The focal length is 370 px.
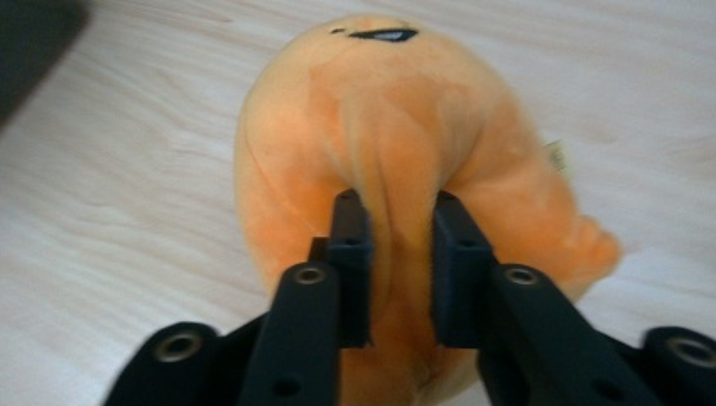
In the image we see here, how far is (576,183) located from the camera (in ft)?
0.650

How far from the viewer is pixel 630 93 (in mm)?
216

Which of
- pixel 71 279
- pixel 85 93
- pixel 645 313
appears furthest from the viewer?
pixel 85 93

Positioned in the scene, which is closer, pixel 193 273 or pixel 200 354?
pixel 200 354

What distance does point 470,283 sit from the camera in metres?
0.077

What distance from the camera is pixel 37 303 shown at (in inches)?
7.71

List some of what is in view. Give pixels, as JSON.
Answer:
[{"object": "toy", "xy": [380, 119]}]

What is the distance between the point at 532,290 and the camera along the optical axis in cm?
6.7

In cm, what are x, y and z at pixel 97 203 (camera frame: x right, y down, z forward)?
(-15.4, 0.1, 21.6)

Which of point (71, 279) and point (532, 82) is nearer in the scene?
point (71, 279)

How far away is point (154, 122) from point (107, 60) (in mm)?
73

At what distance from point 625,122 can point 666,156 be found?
2.7 cm

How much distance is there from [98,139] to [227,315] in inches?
5.81

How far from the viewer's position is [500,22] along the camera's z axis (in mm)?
244

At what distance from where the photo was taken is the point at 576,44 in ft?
0.763

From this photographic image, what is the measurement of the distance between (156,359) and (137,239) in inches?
6.97

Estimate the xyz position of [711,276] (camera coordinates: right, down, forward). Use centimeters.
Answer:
(17.0, 3.6, 17.6)

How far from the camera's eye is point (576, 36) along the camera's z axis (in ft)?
0.772
